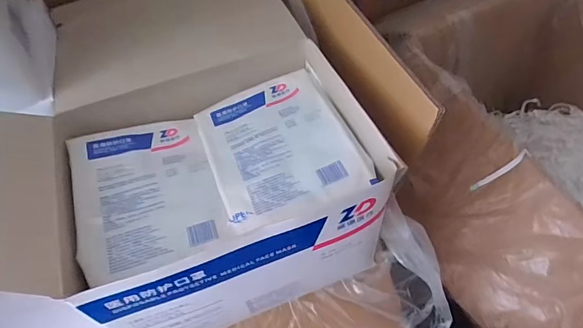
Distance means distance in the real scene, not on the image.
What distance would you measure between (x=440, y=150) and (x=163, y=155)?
0.39 meters

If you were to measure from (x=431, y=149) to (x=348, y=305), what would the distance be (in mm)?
267

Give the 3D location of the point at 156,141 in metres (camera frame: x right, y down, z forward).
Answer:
(-0.134, -0.023, 0.406)

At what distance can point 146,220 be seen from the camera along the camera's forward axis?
346mm

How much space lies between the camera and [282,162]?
37.3 centimetres

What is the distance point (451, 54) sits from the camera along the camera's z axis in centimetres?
73.6

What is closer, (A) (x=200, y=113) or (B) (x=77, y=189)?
(B) (x=77, y=189)

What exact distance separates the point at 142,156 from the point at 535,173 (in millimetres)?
460

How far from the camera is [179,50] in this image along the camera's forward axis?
0.46 metres

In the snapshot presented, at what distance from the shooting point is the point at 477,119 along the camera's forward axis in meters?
0.57

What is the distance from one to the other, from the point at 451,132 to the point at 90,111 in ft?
1.52

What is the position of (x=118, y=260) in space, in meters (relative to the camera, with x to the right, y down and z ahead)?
(-0.137, 0.077, 0.324)

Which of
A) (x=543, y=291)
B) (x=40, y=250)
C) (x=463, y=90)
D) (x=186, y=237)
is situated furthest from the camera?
(x=463, y=90)

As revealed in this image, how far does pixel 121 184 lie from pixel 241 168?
108 millimetres

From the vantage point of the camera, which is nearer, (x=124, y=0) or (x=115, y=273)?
(x=115, y=273)

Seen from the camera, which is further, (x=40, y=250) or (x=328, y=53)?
(x=328, y=53)

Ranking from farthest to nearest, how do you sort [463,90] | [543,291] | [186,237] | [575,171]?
[575,171], [463,90], [543,291], [186,237]

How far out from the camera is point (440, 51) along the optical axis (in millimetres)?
708

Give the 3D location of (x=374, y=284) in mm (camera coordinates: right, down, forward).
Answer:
(97, 141, 477)

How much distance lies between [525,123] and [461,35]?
0.899ft

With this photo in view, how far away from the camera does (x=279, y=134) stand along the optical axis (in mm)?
393

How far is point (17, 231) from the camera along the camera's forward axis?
299 millimetres

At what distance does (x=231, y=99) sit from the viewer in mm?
444
